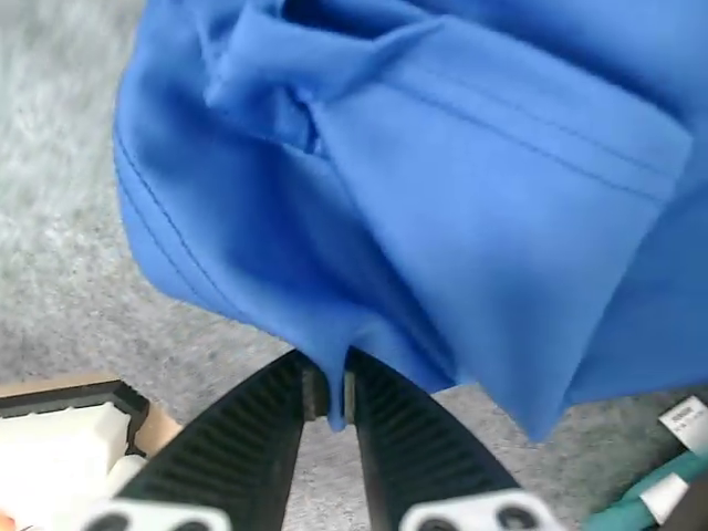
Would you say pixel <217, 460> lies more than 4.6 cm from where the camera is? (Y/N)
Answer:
Y
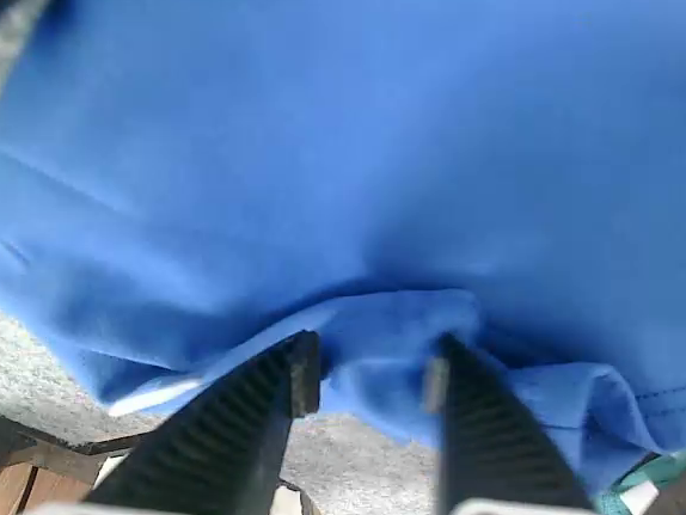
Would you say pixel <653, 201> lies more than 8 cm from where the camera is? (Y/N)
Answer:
Y
